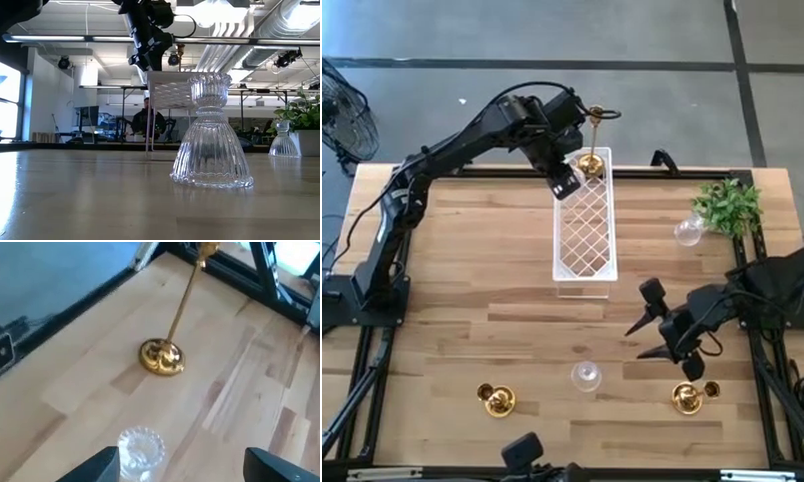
Prompt: How far do the fingertips need to slide left or right to match up with the slim-stemmed gold holder seen at <162, 355> in mm? Reply in plain English.
Response: About 4 mm to the left, I think.

Prompt: Give the along-axis distance from the fingertip plane to the slim-stemmed gold holder seen at <162, 355>. [mm] Reply in plain English.
Response: Something like 342 mm.

